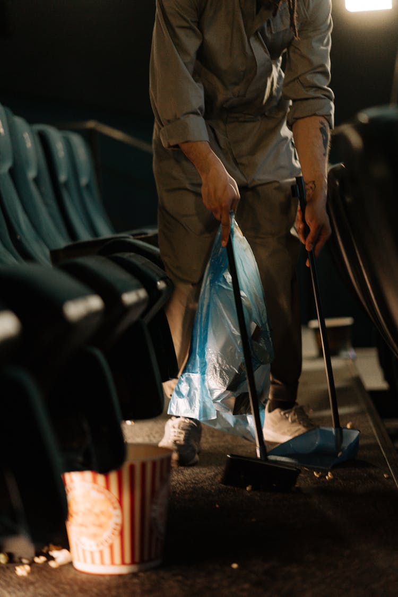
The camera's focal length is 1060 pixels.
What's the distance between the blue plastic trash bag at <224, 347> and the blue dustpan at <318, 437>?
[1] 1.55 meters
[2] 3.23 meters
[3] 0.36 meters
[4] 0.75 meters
[3]

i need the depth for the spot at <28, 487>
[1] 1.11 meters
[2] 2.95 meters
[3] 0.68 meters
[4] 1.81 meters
[4]

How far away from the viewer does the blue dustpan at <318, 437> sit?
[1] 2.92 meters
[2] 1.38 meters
[1]

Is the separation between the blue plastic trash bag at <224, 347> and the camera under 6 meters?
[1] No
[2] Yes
[2]

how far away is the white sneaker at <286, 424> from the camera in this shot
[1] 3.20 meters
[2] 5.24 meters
[1]

